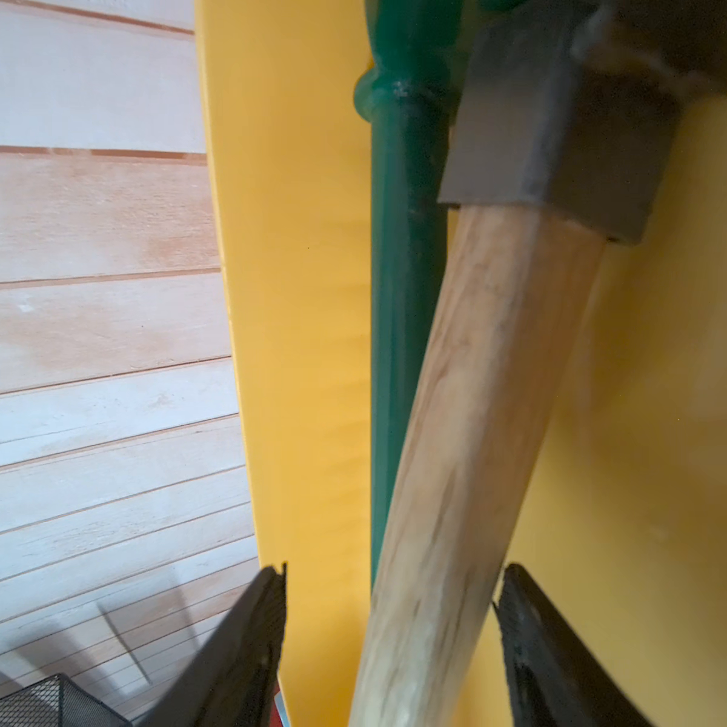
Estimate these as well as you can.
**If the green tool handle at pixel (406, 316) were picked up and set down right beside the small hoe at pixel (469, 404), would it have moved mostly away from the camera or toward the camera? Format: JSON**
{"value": "toward the camera"}

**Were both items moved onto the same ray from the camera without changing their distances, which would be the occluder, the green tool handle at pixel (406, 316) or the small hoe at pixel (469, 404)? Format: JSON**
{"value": "the small hoe"}

